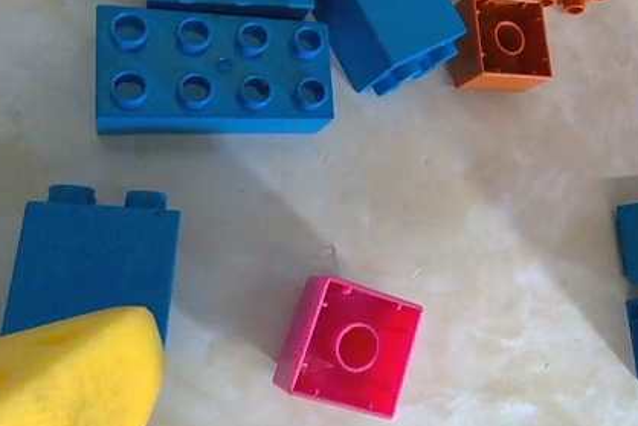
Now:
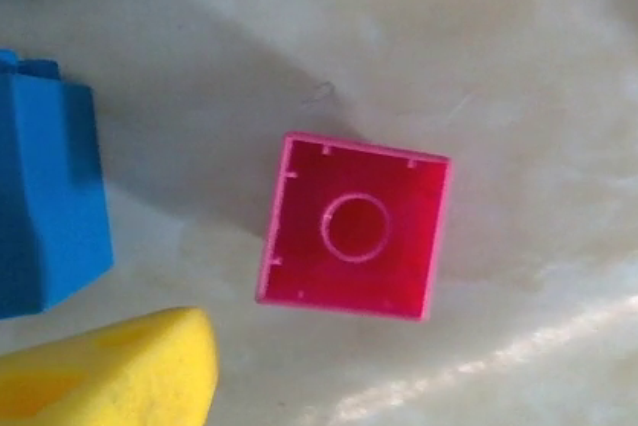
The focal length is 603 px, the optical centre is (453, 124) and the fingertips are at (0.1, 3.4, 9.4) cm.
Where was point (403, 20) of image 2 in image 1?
[386, 211]
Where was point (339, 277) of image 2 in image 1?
[342, 382]
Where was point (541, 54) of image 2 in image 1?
[467, 247]
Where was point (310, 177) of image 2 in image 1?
[334, 308]
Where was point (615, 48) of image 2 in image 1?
[512, 249]
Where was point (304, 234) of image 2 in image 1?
[324, 348]
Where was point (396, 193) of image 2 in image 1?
[386, 326]
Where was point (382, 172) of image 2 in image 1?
[380, 311]
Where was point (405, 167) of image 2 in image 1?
[395, 309]
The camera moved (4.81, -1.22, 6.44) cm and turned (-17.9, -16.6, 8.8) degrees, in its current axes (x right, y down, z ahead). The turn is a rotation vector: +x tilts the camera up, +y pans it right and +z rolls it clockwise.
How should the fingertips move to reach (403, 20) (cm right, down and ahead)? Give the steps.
In image 1: (386, 211)
Lens distortion: small
With the camera's turn undone = (386, 211) rotated by (17.9, 16.6, -8.8) degrees = (563, 16)
Disparity in x = 563 − 403 = 160 px
Pixels from centre = 563 − 453 = 110 px
Depth = (focal length × move right − pixels from centre × move ahead) ÷ disparity = (603 × 4.81 − 110 × 6.44) ÷ 160 = (2900.43 − 708.4) ÷ 160 = 2192.03 ÷ 160 = 13.7 cm
Right of the camera = (x − centre x) × depth ÷ focal length = (403 − 453) × 13.7 ÷ 603 = -1.1 cm
Down from the camera = (y − centre y) × depth ÷ focal length = (20 − 124) × 13.7 ÷ 603 = -2.4 cm
From the fingertips = (right, down, depth) − fingertips = (-1.1, -2.4, 13.7) − (0.1, 3.4, 9.4) = (-1.2, -5.8, 4.3) cm
Is that point where the fingertips would close? no
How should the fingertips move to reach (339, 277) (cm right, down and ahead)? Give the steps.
In image 1: (342, 382)
Lens distortion: small
With the camera's turn undone = (342, 382) rotated by (17.9, 16.6, -8.8) degrees = (544, 178)
Disparity in x = 544 − 339 = 205 px
Pixels from centre = 544 − 453 = 91 px
Depth = (focal length × move right − pixels from centre × move ahead) ÷ disparity = (603 × 4.81 − 91 × 6.44) ÷ 205 = (2900.43 − 586.04) ÷ 205 = 2314.39 ÷ 205 = 11.3 cm
Right of the camera = (x − centre x) × depth ÷ focal length = (339 − 453) × 11.3 ÷ 603 = -2.1 cm
Down from the camera = (y − centre y) × depth ÷ focal length = (277 − 124) × 11.3 ÷ 603 = 2.9 cm
From the fingertips = (right, down, depth) − fingertips = (-2.1, 2.9, 11.3) − (0.1, 3.4, 9.4) = (-2.2, -0.5, 1.9) cm
Is that point where the fingertips would close? no
